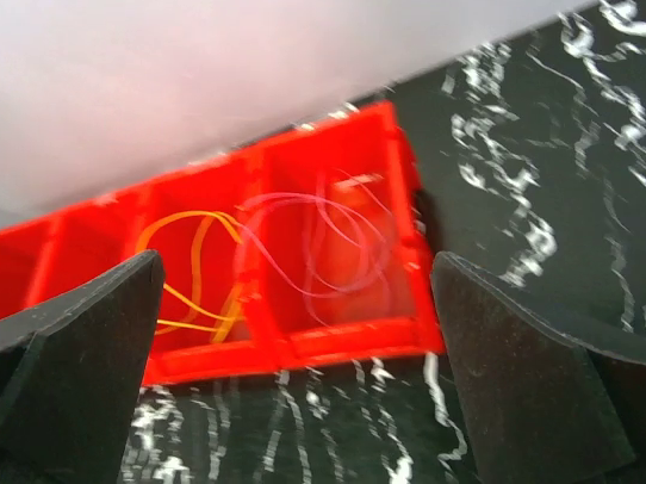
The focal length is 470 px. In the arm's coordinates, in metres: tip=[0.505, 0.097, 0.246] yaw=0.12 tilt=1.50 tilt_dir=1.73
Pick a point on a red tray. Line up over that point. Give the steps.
Red tray: at (287, 334)
Spot straight below the gripper: (451, 404)
Error right in the image ~ -0.097 m
Error up in the image ~ 0.048 m
Image right, in the arm's axes = (cos(yaw), sin(yaw)) = (cos(0.12), sin(0.12)) = (0.993, 0.120)
Image up, in the arm's axes = (-sin(yaw), cos(yaw)) = (-0.120, 0.993)
Move = error right * image right + error up * image up = -0.097 * (0.993, 0.120) + 0.048 * (-0.120, 0.993) = (-0.102, 0.036) m
Target = tip + move = (0.505, 0.097) + (-0.102, 0.036) = (0.403, 0.133) m
Length of the move = sqrt((-0.102)**2 + 0.036**2) = 0.108 m
Lined up already (within 0.02 m)? 0.108 >= 0.02, so no
